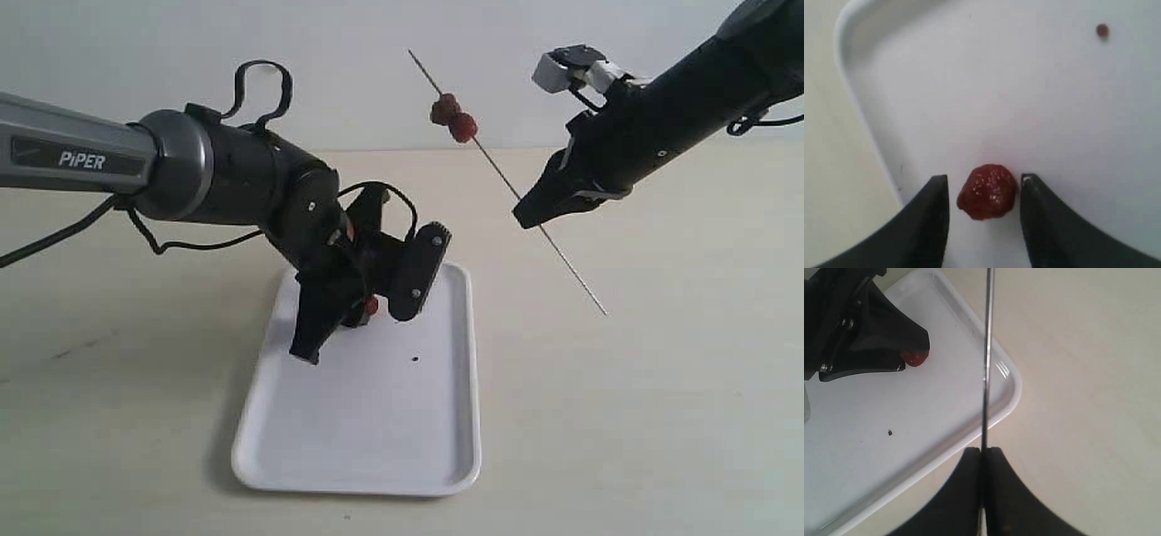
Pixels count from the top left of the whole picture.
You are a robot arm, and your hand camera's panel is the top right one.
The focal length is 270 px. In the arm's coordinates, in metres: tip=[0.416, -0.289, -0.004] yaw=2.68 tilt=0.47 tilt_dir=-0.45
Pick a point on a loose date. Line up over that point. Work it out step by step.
Loose date: at (987, 191)
Where the gripper would land: (987, 192)
Offset right in the picture: about 0.000 m
Offset up in the picture: about 0.000 m
Picture right, in the arm's axes = (cos(yaw), sin(yaw)) = (cos(2.68), sin(2.68)) = (-0.895, 0.445)
Picture up, in the arm's axes = (-sin(yaw), cos(yaw)) = (-0.445, -0.895)
Move = offset right * picture right + offset up * picture up = 0.000 * (-0.895, 0.445) + 0.000 * (-0.445, -0.895) = (0.000, 0.000) m
New position = tip + move = (0.416, -0.289) + (0.000, 0.000) = (0.416, -0.289) m
Length of the move = sqrt(0.000^2 + 0.000^2) = 0.000 m
Lined up before moving (within 0.02 m)? 0.000 < 0.02, so yes
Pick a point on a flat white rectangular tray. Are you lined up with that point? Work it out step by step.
Flat white rectangular tray: at (943, 83)
Where the gripper would land: (987, 192)
Offset right in the picture: about -0.029 m
Offset up in the picture: about 0.043 m
Picture right, in the arm's axes = (cos(yaw), sin(yaw)) = (cos(2.68), sin(2.68)) = (-0.895, 0.445)
Picture up, in the arm's axes = (-sin(yaw), cos(yaw)) = (-0.445, -0.895)
Move = offset right * picture right + offset up * picture up = -0.029 * (-0.895, 0.445) + 0.043 * (-0.445, -0.895) = (0.007, -0.051) m
New position = tip + move = (0.416, -0.289) + (0.007, -0.051) = (0.423, -0.340) m
Length of the move = sqrt(0.007^2 + (-0.051)^2) = 0.051 m
Lined up (within 0.02 m)? 0.051 >= 0.02, so no
